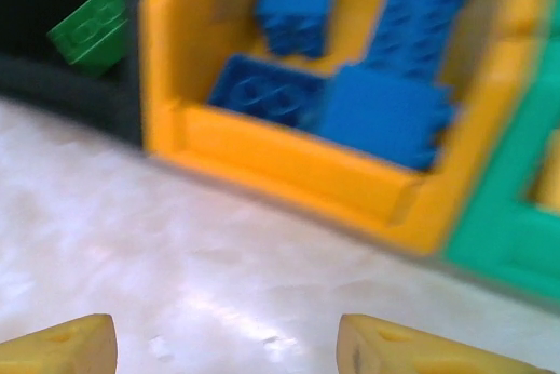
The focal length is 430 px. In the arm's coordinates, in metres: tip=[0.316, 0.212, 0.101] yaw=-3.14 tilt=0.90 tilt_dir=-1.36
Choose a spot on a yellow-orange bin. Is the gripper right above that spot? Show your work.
Yellow-orange bin: at (199, 2)
Where the gripper would land: (279, 349)
Error right in the picture ≈ -0.016 m
Error up in the picture ≈ 0.124 m
Picture right, in the arm's axes = (cos(yaw), sin(yaw)) = (cos(-3.14), sin(-3.14)) = (-1.000, -0.002)
Picture up, in the arm's axes = (-sin(yaw), cos(yaw)) = (0.002, -1.000)
Move = error right * picture right + error up * picture up = -0.016 * (-1.000, -0.002) + 0.124 * (0.002, -1.000) = (0.016, -0.124) m
Target = tip + move = (0.316, 0.212) + (0.016, -0.124) = (0.332, 0.088) m
Distance to move = sqrt(0.016^2 + (-0.124)^2) = 0.125 m
Lined up (within 0.02 m)? 0.125 >= 0.02, so no
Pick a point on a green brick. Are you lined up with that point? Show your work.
Green brick: at (89, 38)
Where the gripper would land: (279, 349)
Error right in the picture ≈ -0.092 m
Error up in the picture ≈ 0.157 m
Picture right, in the arm's axes = (cos(yaw), sin(yaw)) = (cos(-3.14), sin(-3.14)) = (-1.000, -0.002)
Picture up, in the arm's axes = (-sin(yaw), cos(yaw)) = (0.002, -1.000)
Move = error right * picture right + error up * picture up = -0.092 * (-1.000, -0.002) + 0.157 * (0.002, -1.000) = (0.092, -0.157) m
Target = tip + move = (0.316, 0.212) + (0.092, -0.157) = (0.408, 0.055) m
Distance to move = sqrt(0.092^2 + (-0.157)^2) = 0.182 m
Lined up (within 0.02 m)? 0.182 >= 0.02, so no
